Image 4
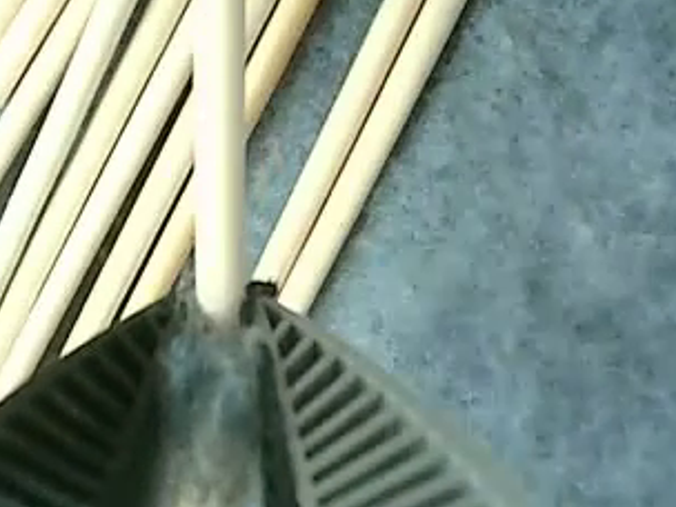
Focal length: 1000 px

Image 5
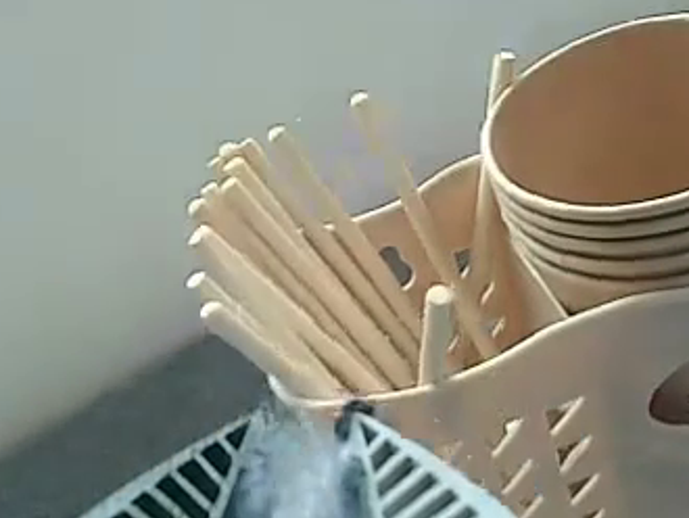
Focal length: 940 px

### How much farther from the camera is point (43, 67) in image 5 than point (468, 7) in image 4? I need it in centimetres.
24.8 cm

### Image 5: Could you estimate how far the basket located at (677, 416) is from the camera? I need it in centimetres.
24.9 cm

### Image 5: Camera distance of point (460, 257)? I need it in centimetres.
28.5 cm

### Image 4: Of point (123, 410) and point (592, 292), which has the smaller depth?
Point (123, 410)

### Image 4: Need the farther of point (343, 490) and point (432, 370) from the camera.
Point (432, 370)

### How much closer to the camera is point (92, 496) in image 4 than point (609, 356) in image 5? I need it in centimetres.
12.3 cm

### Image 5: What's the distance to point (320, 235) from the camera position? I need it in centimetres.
26.6 cm

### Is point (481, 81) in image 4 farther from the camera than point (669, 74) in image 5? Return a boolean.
False

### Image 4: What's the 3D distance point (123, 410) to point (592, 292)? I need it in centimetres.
8.9 cm

